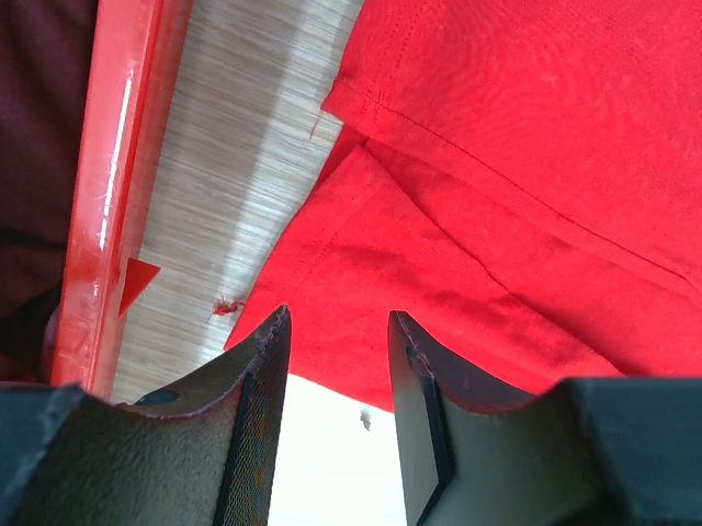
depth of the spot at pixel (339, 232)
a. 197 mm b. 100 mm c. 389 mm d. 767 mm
a
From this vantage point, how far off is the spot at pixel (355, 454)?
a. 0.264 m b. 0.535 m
a
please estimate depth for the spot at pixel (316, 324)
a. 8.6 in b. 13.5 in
a
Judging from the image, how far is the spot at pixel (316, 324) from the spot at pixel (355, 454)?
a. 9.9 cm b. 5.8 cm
a
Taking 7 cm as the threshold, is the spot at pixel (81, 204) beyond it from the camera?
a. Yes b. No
a
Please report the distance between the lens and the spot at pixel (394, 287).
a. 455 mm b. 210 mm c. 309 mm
b
